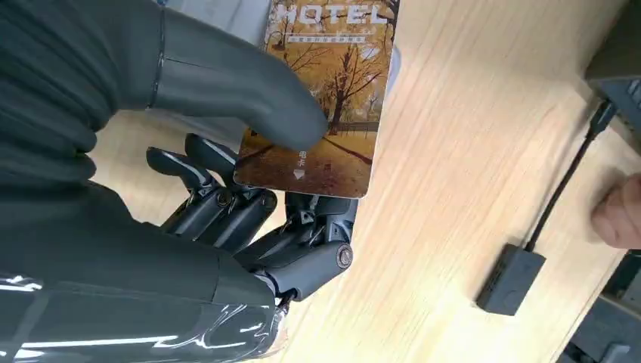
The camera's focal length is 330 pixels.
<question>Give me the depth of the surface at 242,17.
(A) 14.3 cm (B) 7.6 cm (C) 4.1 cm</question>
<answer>A</answer>
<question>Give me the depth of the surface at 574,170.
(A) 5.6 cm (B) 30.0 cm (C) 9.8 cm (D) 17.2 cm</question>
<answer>B</answer>
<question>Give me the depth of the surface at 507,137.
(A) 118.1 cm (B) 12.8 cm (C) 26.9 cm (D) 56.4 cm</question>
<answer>C</answer>
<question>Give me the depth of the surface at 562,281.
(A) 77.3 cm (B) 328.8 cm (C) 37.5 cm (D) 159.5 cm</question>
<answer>C</answer>
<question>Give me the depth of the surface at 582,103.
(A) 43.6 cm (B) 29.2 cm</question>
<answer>B</answer>
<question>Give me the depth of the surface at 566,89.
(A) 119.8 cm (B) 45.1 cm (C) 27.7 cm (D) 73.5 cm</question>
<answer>C</answer>
